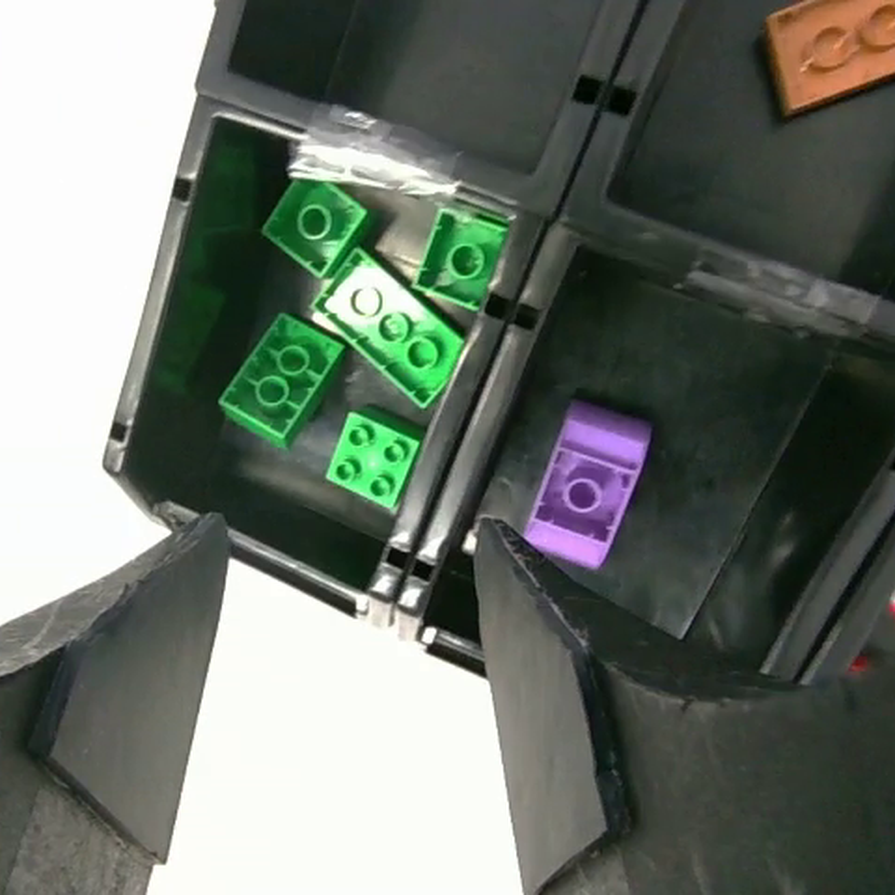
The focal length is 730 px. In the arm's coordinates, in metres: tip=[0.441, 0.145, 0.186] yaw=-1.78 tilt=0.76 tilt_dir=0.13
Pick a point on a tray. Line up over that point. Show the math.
Tray: pixel (500, 373)
Spot straight below the gripper: (444, 458)
Offset right in the image ~ 0.018 m
Offset up in the image ~ 0.027 m
Image right, in the arm's axes = (cos(yaw), sin(yaw)) = (cos(-1.78), sin(-1.78)) = (-0.208, -0.978)
Image up, in the arm's axes = (-sin(yaw), cos(yaw)) = (0.978, -0.208)
Move = offset right * image right + offset up * image up = 0.018 * (-0.208, -0.978) + 0.027 * (0.978, -0.208) = (0.023, -0.023) m
Target = tip + move = (0.441, 0.145) + (0.023, -0.023) = (0.464, 0.122) m
Distance to move = sqrt(0.023**2 + (-0.023)**2) = 0.033 m
Lined up before moving (within 0.02 m)? 0.033 >= 0.02, so no
